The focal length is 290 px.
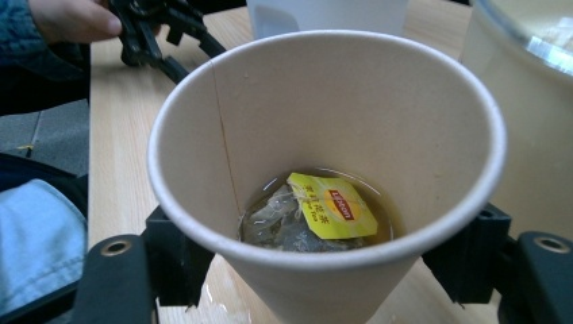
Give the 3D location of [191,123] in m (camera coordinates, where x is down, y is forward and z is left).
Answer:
(-0.010, 0.081, 0.026)

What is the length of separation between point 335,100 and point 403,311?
0.124 metres

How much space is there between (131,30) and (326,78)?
30.3cm

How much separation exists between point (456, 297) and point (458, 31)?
463 mm

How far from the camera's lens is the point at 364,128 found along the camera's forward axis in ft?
0.357

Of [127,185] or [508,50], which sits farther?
[127,185]

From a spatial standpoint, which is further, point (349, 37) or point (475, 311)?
point (475, 311)

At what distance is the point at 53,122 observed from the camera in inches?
60.01

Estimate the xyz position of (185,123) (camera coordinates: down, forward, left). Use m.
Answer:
(-0.010, 0.078, 0.027)

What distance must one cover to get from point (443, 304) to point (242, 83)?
158 mm

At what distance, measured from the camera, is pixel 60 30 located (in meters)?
0.332

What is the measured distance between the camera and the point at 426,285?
167 millimetres

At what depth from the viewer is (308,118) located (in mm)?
115

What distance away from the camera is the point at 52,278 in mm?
237

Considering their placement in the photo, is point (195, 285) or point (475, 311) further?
point (475, 311)

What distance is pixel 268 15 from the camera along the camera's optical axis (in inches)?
13.12

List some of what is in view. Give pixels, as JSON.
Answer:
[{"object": "wet tea bag", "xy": [280, 220]}]

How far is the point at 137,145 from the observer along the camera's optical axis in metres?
0.278
